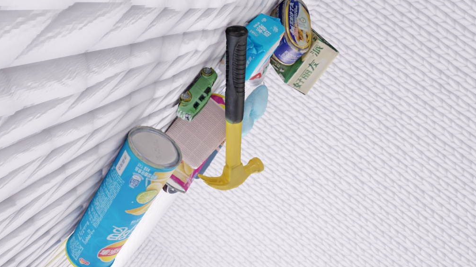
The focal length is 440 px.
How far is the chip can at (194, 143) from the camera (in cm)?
89.8
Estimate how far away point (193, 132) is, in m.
0.72
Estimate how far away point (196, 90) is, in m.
0.64
